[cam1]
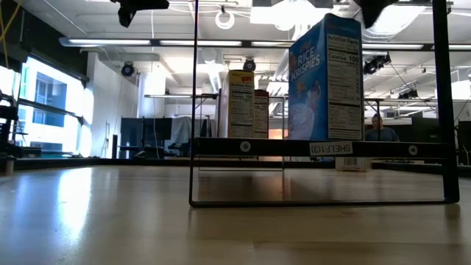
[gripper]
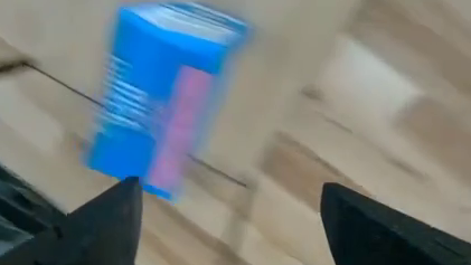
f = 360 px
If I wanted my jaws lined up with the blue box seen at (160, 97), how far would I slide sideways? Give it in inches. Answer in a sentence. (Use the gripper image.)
The lateral offset of the blue box seen at (160, 97) from the gripper fingertips is 1.0 inches left.
